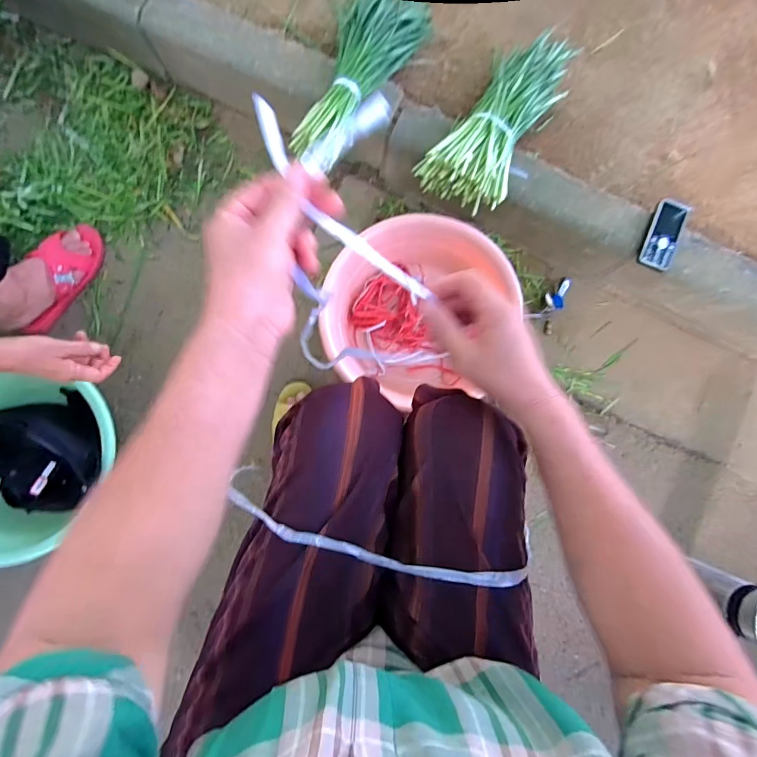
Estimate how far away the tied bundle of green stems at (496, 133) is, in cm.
70.3
